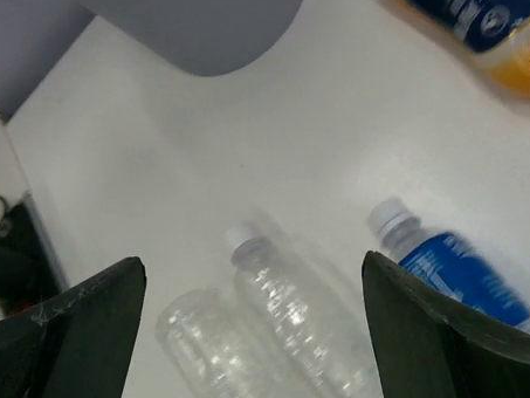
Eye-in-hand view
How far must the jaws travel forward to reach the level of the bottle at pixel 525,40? 19.0 cm.
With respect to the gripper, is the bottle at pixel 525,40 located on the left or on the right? Right.
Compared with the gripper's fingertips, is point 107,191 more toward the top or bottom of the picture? Top.
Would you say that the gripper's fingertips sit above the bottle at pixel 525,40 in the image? No.
